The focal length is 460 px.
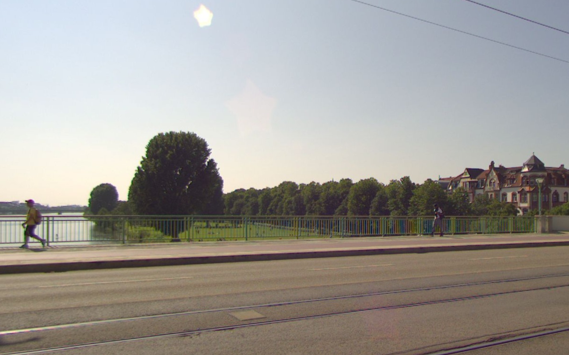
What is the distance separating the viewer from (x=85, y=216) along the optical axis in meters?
18.0

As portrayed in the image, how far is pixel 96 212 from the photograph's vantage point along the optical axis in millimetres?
18200

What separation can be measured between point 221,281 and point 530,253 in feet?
36.8

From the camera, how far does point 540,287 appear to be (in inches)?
303

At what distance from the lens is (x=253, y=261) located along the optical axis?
44.7 ft

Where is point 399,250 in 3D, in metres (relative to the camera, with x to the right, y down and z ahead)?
(4.35, 2.63, 17.03)

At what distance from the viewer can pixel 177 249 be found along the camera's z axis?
49.6 feet

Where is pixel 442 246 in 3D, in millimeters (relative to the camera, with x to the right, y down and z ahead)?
(6516, 2745, 18410)

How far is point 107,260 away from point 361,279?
26.0 ft

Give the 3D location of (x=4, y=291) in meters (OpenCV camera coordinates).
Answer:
(-4.86, 1.93, 8.56)

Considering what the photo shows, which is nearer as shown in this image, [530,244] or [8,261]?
[8,261]

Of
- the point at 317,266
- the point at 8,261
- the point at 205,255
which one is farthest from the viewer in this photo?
the point at 205,255

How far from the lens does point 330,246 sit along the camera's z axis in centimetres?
1636

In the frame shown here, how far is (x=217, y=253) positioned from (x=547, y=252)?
11.2 m

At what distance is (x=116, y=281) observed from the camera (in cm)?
967

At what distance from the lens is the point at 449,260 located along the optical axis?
1290 cm

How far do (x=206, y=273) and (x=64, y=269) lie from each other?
397 centimetres

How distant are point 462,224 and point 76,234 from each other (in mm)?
19917

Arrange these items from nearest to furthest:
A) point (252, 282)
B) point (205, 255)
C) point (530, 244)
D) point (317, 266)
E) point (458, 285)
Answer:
1. point (458, 285)
2. point (252, 282)
3. point (317, 266)
4. point (205, 255)
5. point (530, 244)

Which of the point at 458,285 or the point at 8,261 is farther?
the point at 8,261

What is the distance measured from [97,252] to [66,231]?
14.1 feet

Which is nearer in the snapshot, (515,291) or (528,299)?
(528,299)

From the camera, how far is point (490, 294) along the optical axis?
7.17m
